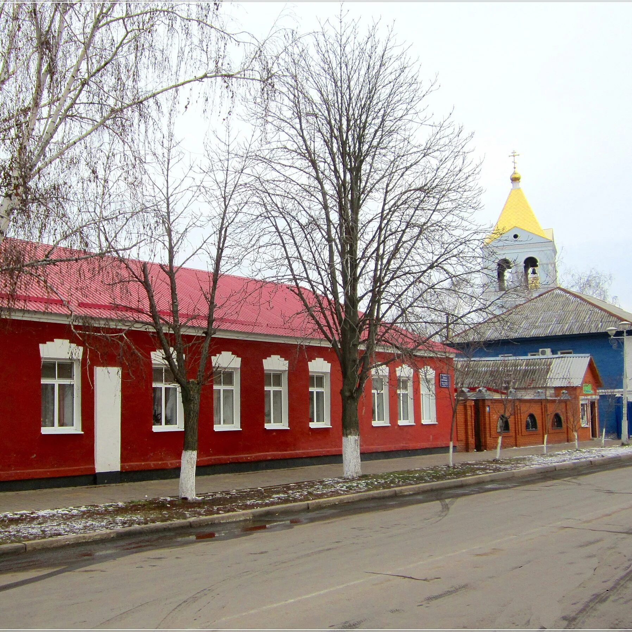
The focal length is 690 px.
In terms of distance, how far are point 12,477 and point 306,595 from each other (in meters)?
10.5

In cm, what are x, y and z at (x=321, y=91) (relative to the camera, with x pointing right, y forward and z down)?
(14, 1775, -578)

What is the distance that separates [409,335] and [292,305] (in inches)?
255

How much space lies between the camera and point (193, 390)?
14.1 metres

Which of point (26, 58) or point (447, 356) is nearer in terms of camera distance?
point (26, 58)

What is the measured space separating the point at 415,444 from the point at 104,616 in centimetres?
2218

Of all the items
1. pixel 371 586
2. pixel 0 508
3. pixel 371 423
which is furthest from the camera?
pixel 371 423

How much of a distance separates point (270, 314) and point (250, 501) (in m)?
9.84

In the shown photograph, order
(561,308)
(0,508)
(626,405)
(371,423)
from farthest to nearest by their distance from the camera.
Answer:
(561,308) > (626,405) > (371,423) > (0,508)

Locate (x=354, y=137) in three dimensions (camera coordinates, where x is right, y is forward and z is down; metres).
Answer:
(0.99, 17.80, -4.60)

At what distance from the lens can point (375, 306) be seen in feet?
58.6

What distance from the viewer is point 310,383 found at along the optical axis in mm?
23141

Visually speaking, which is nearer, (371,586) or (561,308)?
(371,586)

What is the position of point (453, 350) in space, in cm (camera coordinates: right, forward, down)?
(556, 2788, 138)

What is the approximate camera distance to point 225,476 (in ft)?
61.3

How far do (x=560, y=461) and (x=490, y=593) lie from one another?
17994mm

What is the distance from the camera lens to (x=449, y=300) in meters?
18.0

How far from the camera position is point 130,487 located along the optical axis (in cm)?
1619

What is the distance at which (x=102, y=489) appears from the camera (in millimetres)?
15719

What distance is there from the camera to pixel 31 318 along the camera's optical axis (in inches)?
604

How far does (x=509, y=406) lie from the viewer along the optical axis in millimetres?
30250

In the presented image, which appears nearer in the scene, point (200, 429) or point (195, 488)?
point (195, 488)

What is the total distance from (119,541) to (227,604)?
4.67 meters
